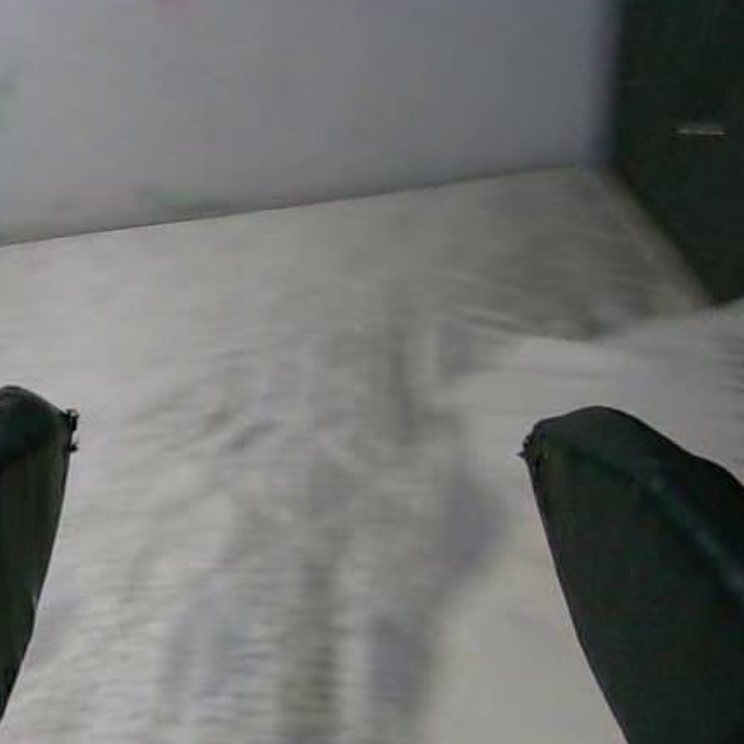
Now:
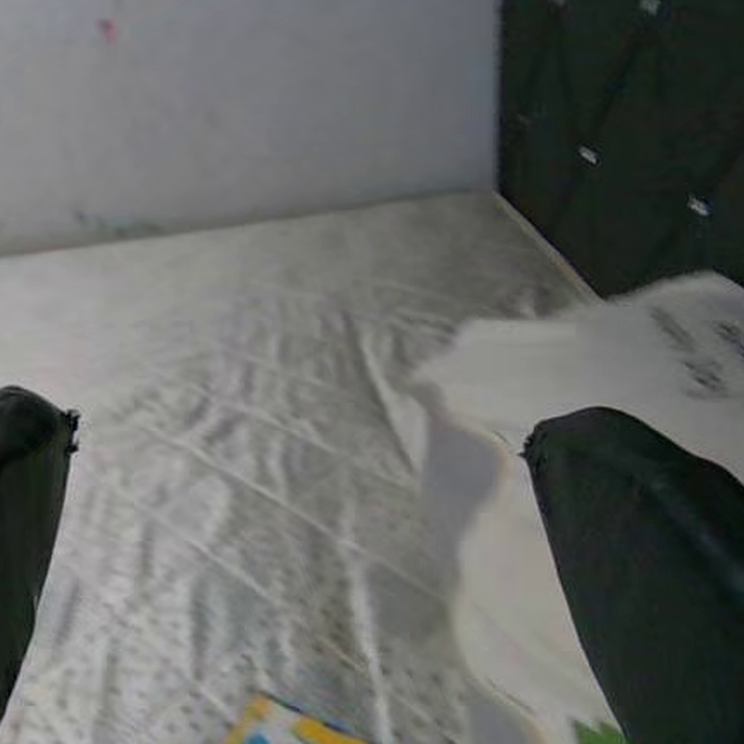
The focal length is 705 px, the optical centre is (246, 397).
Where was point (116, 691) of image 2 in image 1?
[79, 732]
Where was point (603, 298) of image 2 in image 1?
[703, 304]
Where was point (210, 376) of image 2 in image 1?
[245, 376]
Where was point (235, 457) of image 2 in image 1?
[252, 470]
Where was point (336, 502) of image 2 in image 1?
[349, 532]
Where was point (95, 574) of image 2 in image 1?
[87, 592]
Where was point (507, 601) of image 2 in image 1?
[478, 711]
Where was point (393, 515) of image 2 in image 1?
[409, 555]
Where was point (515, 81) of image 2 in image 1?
[624, 39]
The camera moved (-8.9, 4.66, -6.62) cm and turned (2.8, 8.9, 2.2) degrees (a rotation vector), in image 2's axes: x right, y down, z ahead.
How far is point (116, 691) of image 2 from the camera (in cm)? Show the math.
In image 1: (79, 732)
Lens distortion: small
Without the rotation = (79, 732) rotated by (-2.8, -8.9, -2.2) degrees = (-33, 803)
Shift in x = -33 − 116 = -149 px
Pixels from centre = -33 − 246 = -279 px
Depth = (focal length × move right − pixels from centre × move ahead) ÷ shift = (705 × (-8.9) − (-279) × (-6.62)) ÷ (-149) = (-6274.5 − 1846.98) ÷ (-149) = -8121.48 ÷ (-149) = 54.5 cm
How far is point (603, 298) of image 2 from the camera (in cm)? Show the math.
In image 1: (703, 304)
Lens distortion: small
Without the rotation = (703, 304) rotated by (-2.8, -8.9, -2.2) degrees = (556, 331)
Shift in x = 556 − 603 = -47 px
Pixels from centre = 556 − 246 = 310 px
Depth = (focal length × move right − pixels from centre × move ahead) ÷ shift = (705 × (-8.9) − 310 × (-6.62)) ÷ (-47) = (-6274.5 − (-2052.2)) ÷ (-47) = -4222.3 ÷ (-47) = 89.8 cm
